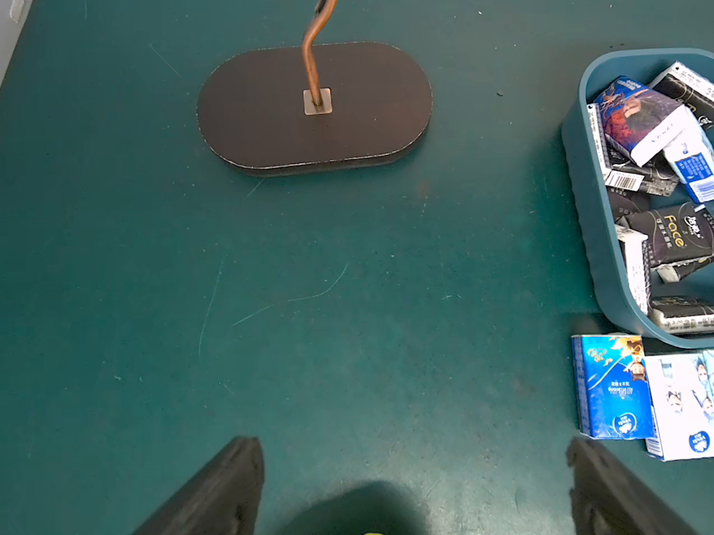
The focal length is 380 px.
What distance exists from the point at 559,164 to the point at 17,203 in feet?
1.602

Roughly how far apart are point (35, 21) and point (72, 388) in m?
0.335

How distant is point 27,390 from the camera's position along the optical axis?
0.342 m

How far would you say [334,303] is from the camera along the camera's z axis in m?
0.332

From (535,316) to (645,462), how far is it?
139 millimetres

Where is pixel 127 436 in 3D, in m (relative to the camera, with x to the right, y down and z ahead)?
(-0.171, 0.120, 0.328)

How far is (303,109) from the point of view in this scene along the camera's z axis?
1.170 ft

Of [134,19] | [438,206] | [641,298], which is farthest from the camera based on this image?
[134,19]

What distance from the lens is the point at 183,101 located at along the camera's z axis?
1.255 feet

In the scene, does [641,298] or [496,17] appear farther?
[496,17]

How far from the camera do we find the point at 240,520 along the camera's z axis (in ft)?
0.307

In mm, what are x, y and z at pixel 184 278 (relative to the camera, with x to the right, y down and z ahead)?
(-142, 8, 348)

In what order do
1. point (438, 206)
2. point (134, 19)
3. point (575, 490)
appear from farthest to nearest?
point (134, 19), point (438, 206), point (575, 490)

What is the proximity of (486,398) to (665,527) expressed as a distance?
261 millimetres

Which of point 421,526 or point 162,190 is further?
point 162,190

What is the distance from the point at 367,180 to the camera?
35.2 centimetres

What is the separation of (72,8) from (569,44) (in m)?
0.507

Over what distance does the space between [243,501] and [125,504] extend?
0.945 ft

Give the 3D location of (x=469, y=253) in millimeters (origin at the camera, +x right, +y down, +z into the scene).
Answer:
(104, -13, 330)

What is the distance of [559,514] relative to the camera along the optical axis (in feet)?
0.932

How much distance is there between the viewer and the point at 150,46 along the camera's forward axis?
39.8 cm

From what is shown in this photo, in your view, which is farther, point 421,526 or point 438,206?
point 438,206

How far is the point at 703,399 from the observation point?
0.861ft
